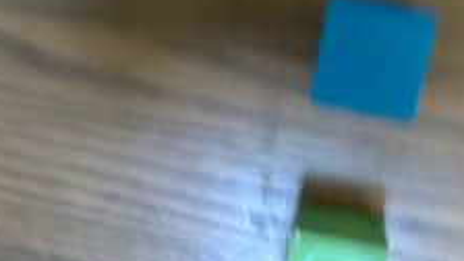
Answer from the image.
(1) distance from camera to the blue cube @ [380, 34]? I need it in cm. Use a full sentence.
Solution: From the viewpoint of this photo, the blue cube @ [380, 34] is 16.1 cm away.
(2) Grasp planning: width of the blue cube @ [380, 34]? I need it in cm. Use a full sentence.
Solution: The width across the blue cube @ [380, 34] works out to 2.6 cm.
